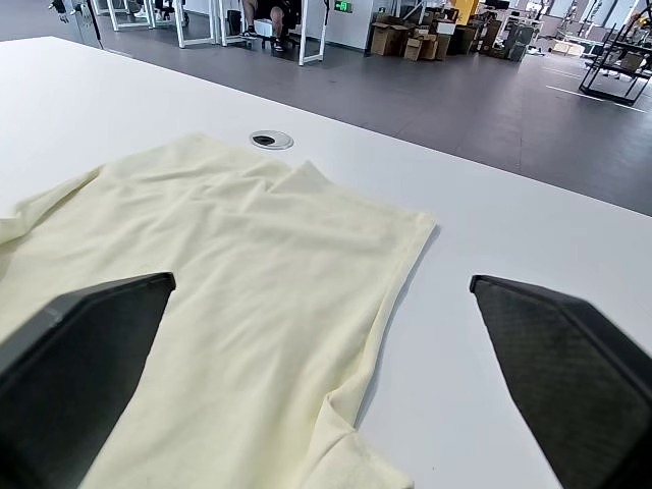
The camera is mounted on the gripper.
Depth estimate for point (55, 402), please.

5.3 cm

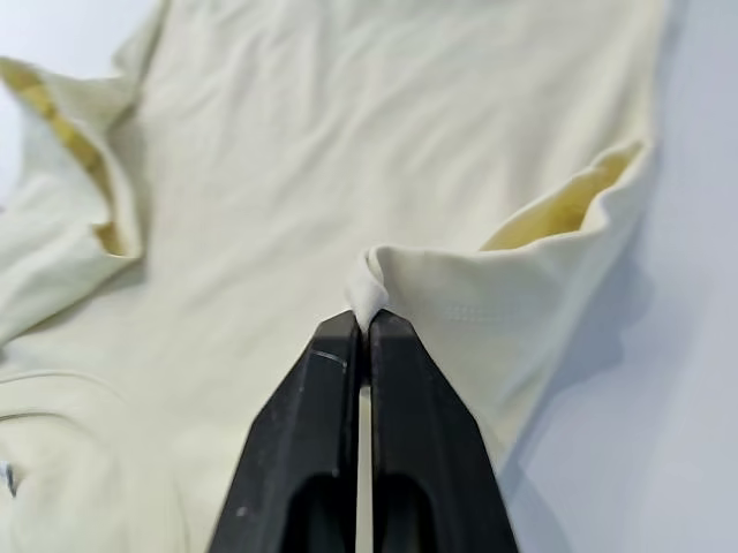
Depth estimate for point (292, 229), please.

16.2 cm

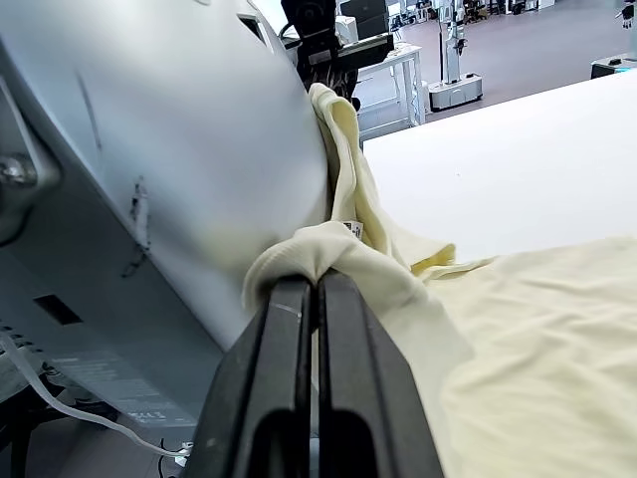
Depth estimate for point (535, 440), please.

18.9 cm

